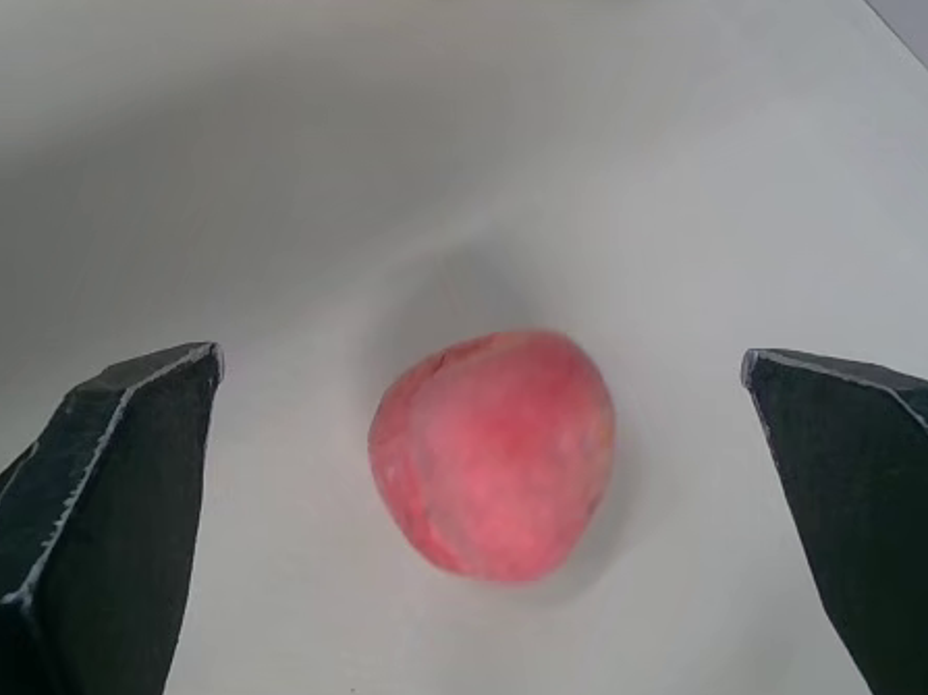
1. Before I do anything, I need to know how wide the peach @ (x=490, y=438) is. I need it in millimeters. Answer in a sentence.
For the peach @ (x=490, y=438), the width is 55 millimeters.
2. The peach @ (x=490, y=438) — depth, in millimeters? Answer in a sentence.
The camera sees the peach @ (x=490, y=438) at a depth of 175 millimeters.
